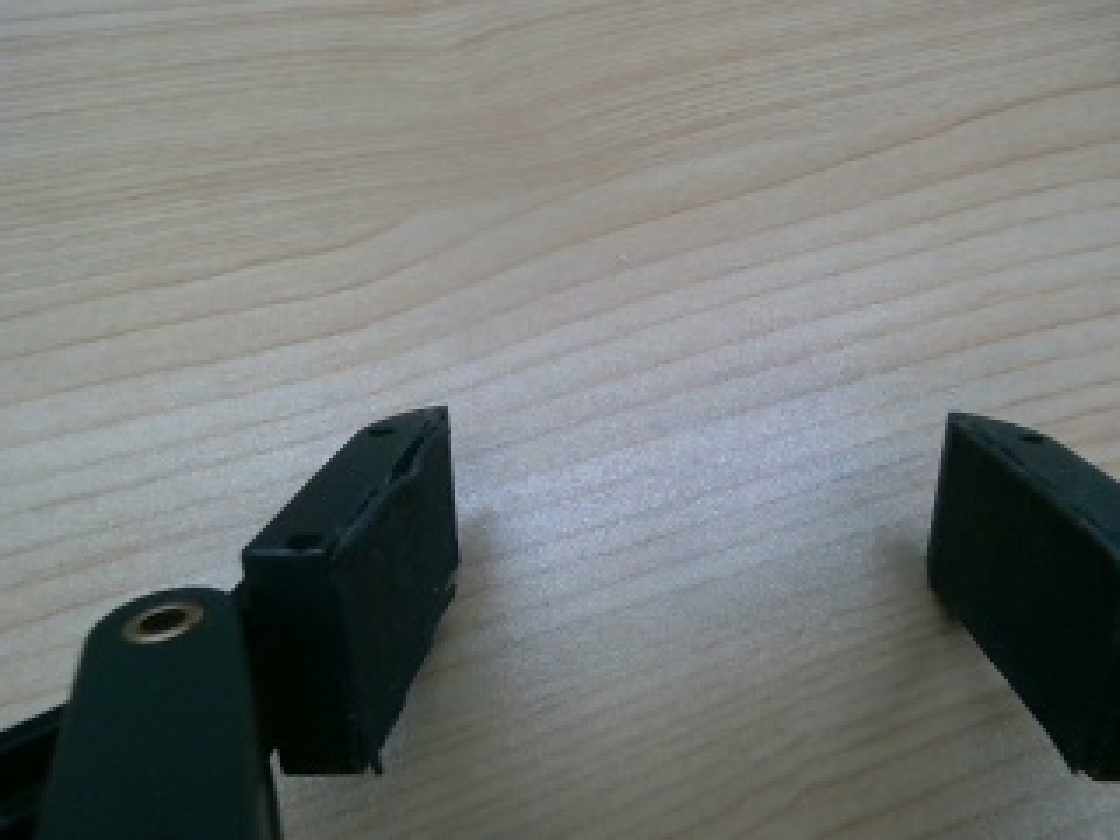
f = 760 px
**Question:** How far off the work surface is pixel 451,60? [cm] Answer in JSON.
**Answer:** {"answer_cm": 0.0}

